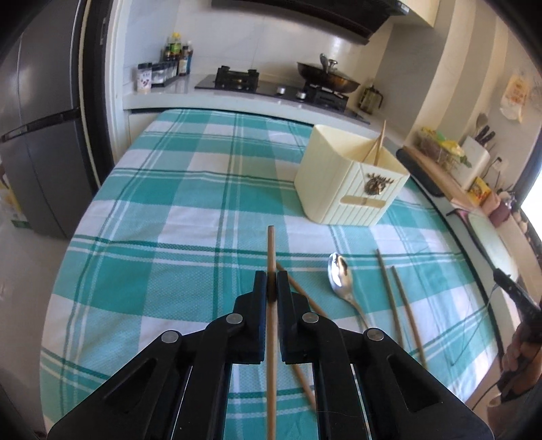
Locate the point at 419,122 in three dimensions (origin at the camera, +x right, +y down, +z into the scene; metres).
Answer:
(0.763, -0.521, 0.768)

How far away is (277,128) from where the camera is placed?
59.3 centimetres

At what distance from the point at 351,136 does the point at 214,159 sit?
0.275 meters

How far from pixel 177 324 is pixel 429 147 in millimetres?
1130

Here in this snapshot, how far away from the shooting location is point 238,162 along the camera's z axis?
415 mm

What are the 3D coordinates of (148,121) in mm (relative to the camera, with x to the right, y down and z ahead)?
(-428, -363, 585)

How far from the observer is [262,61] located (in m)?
0.921

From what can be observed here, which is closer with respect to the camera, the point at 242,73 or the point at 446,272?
the point at 446,272

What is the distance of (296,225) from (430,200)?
543mm

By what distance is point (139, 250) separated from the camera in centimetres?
23.1

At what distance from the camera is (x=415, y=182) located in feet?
2.001

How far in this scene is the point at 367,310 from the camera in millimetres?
245

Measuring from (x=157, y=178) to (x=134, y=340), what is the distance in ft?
0.889

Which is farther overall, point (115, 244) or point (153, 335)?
point (115, 244)

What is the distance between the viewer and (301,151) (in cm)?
51.6

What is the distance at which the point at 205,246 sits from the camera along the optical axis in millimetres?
262

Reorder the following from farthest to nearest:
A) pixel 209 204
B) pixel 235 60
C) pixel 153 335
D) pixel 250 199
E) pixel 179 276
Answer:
pixel 235 60
pixel 250 199
pixel 209 204
pixel 179 276
pixel 153 335

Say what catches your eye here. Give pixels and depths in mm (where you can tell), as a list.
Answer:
- wooden chopstick (271, 244): 149 mm
- steel spoon (340, 278): 255 mm
- fridge (41, 135)
- cream utensil holder (352, 183): 280 mm
